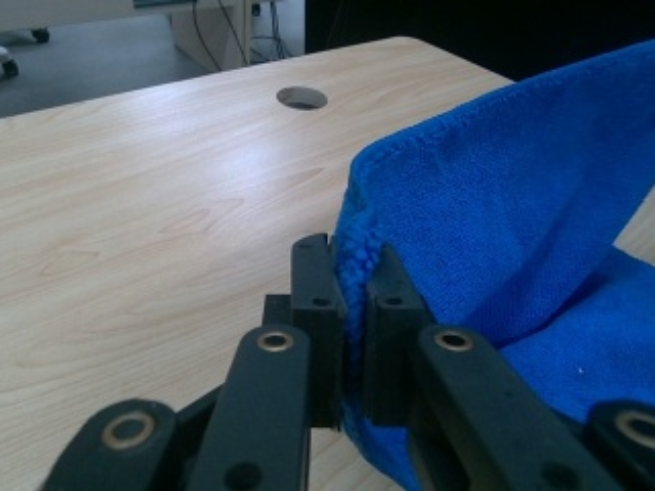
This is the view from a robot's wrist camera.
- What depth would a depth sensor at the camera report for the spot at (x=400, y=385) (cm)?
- About 8.2 cm.
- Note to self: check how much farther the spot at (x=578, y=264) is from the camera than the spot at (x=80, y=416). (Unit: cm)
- Approximately 4.3 cm.
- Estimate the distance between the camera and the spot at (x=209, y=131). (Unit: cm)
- I'd say 36.0 cm.
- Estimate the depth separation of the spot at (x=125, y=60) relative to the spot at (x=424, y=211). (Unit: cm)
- 156.7 cm, approximately.
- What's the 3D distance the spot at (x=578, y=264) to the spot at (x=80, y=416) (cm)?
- Close to 23.9 cm.
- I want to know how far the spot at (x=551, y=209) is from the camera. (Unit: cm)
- Around 20.3 cm.
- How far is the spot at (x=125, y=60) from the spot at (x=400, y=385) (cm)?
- roughly 200.4 cm
